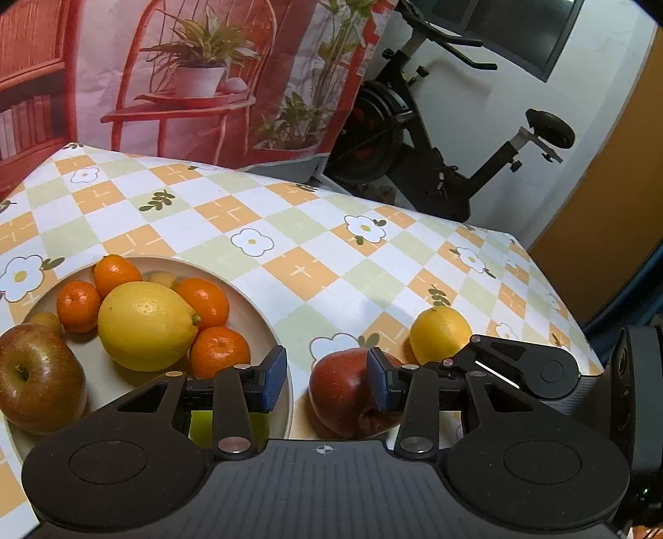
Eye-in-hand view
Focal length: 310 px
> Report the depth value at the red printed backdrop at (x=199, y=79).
It's about 0.550 metres away.
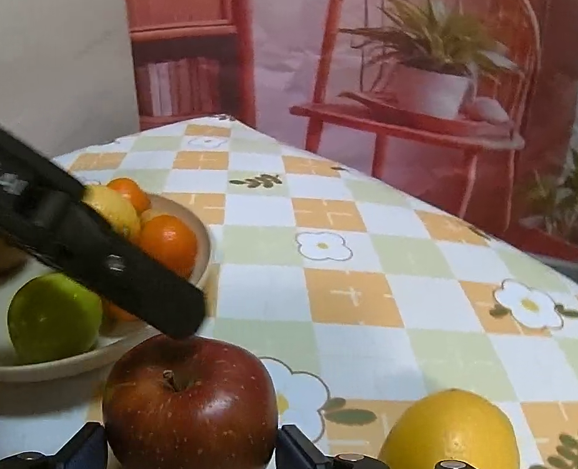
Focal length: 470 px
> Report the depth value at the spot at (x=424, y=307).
It's about 0.287 metres away.
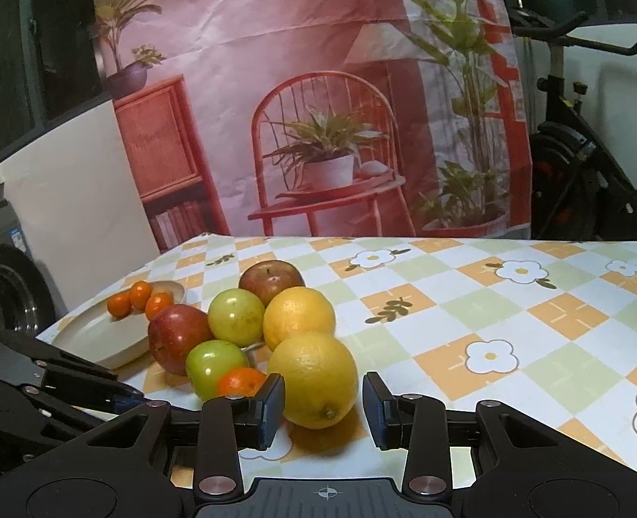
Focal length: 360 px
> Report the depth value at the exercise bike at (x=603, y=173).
It's about 0.865 metres away.
